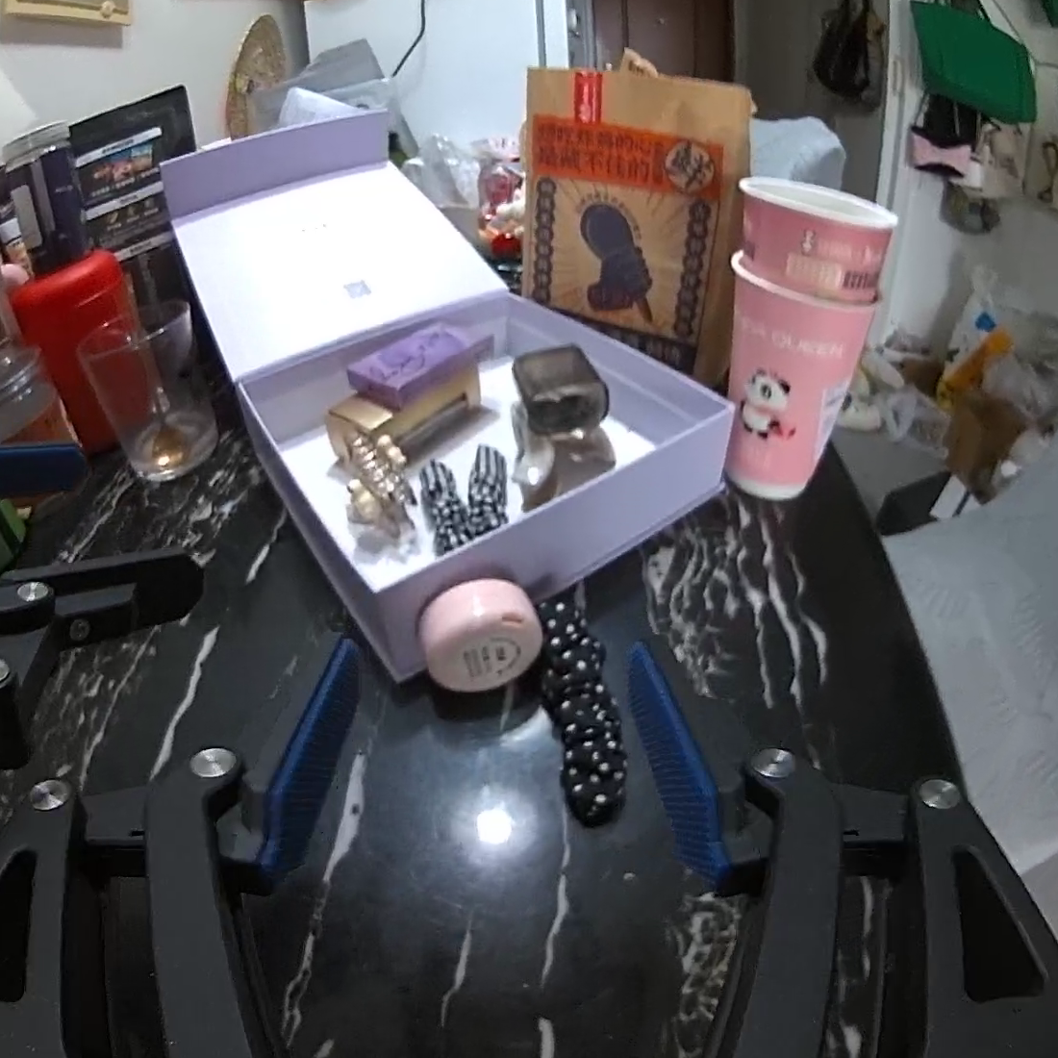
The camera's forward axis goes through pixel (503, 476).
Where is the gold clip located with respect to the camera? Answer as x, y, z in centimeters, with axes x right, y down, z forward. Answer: (-6.0, 0.4, 30.1)
